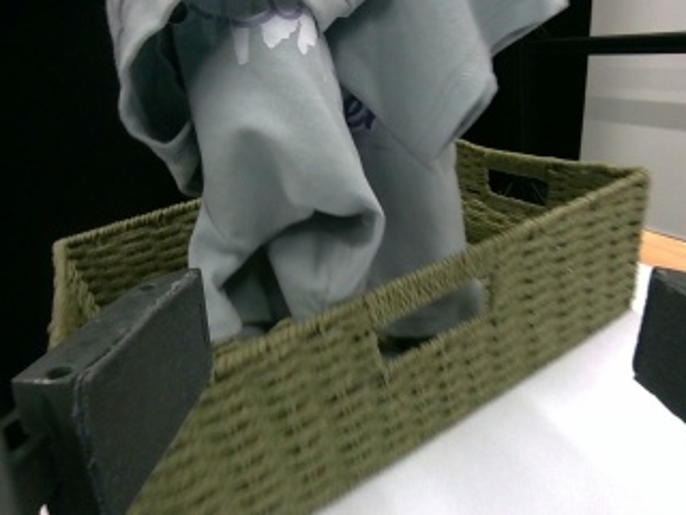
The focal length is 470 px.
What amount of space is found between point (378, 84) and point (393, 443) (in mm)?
203

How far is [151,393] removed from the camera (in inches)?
3.06

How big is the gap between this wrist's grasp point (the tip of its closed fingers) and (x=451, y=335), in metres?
0.17

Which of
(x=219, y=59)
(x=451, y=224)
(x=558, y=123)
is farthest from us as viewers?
(x=558, y=123)

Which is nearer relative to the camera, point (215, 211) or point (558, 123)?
point (215, 211)

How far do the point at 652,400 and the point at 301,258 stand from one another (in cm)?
24.0

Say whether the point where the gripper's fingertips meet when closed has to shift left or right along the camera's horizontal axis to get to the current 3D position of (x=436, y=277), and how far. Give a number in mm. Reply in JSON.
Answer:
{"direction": "right", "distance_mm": 33}

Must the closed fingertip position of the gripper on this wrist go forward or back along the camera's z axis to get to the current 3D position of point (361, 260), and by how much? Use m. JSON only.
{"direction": "forward", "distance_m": 0.120}

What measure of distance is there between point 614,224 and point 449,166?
0.14 meters

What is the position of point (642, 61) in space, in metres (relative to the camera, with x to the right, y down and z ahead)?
(0.883, -0.580, 1.298)

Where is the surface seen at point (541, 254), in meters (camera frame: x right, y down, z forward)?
(0.124, -0.002, 0.283)

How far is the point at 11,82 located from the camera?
0.76 metres

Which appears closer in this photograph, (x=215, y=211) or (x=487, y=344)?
(x=215, y=211)

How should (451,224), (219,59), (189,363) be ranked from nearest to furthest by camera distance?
(189,363) < (219,59) < (451,224)

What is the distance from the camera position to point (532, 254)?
0.28 metres

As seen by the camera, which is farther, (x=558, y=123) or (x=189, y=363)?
(x=558, y=123)

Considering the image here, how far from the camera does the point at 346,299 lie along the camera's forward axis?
0.768ft

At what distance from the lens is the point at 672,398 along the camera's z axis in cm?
8.4

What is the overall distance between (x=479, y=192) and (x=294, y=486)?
13.03 inches

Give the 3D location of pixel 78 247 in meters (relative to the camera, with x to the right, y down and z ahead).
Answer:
(-0.219, -0.008, 0.405)

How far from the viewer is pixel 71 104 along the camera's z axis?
80.5 centimetres

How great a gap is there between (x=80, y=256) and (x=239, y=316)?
226 mm

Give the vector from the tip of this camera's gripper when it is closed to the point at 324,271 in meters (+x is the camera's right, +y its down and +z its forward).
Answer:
(-0.027, 0.000, 0.123)

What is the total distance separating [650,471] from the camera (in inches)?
9.49

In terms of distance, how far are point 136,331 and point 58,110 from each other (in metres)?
0.88

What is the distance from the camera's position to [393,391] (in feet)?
0.85

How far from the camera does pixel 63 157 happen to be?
824 millimetres
